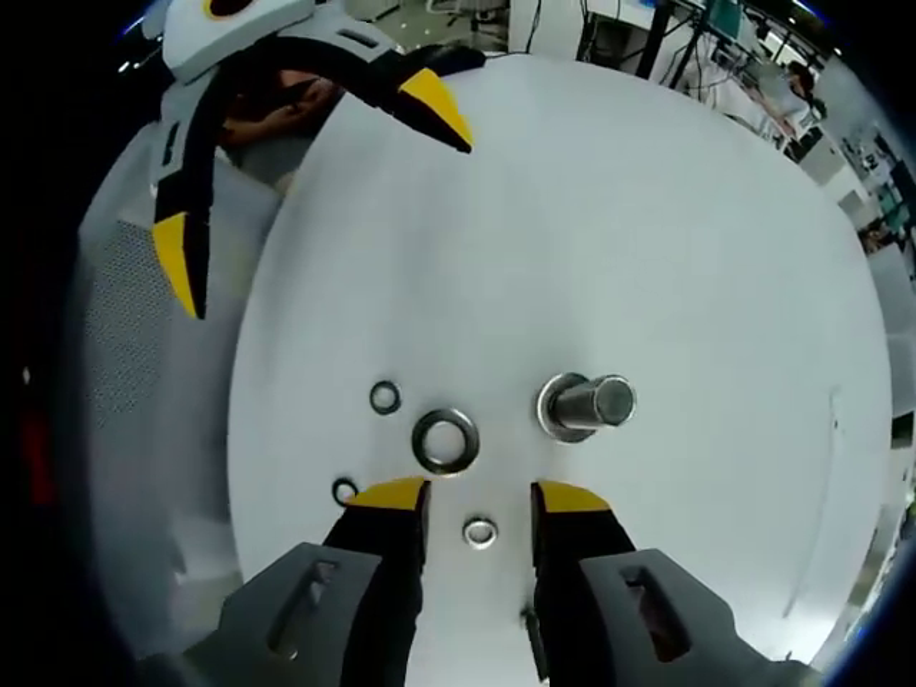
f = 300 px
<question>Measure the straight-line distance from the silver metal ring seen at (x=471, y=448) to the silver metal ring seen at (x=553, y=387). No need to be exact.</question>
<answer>roughly 5 centimetres</answer>
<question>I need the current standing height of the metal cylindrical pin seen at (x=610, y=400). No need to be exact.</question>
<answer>roughly 7 centimetres</answer>
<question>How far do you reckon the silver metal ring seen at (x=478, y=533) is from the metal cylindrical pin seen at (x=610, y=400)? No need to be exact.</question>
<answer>roughly 11 centimetres</answer>
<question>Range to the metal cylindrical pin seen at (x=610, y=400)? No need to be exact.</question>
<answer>roughly 9 centimetres</answer>
